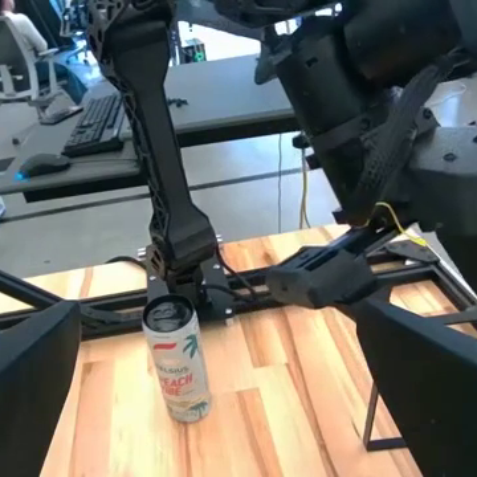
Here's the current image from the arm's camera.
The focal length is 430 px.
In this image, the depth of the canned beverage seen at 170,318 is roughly 43.4 centimetres.
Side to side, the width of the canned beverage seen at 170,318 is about 5.1 centimetres.
